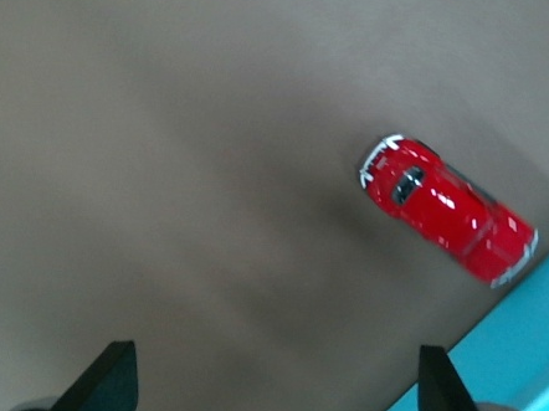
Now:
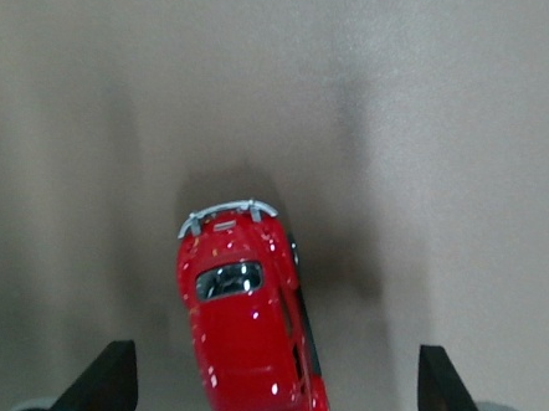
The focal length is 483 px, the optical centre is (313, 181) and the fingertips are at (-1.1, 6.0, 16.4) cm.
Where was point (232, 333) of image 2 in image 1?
[431, 210]
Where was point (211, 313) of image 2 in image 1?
[412, 209]
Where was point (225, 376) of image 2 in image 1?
[447, 234]
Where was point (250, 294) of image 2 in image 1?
[422, 185]
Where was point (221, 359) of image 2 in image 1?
[438, 227]
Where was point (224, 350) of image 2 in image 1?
[435, 222]
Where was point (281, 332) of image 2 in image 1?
[455, 191]
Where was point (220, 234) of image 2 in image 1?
[383, 169]
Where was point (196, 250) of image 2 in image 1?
[378, 187]
